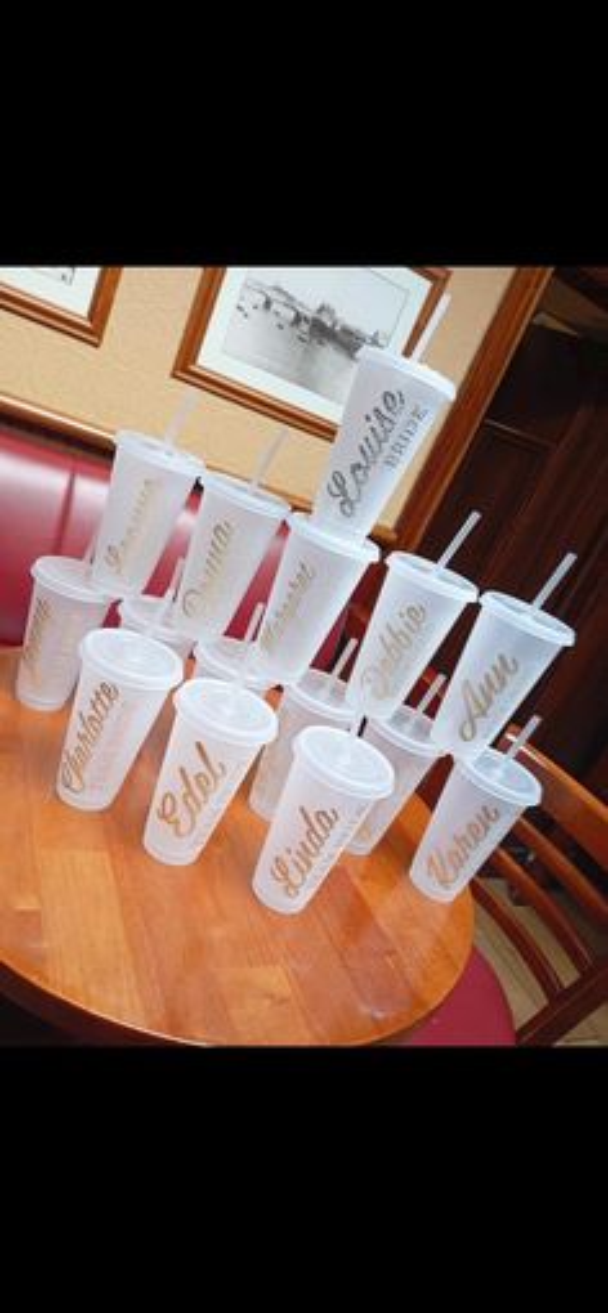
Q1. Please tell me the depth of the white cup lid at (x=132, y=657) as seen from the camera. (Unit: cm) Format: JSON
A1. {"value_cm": 76.9}

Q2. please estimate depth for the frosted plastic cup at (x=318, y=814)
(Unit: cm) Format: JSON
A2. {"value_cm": 72.6}

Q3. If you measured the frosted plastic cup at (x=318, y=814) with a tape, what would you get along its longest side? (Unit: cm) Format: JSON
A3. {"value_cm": 15.9}

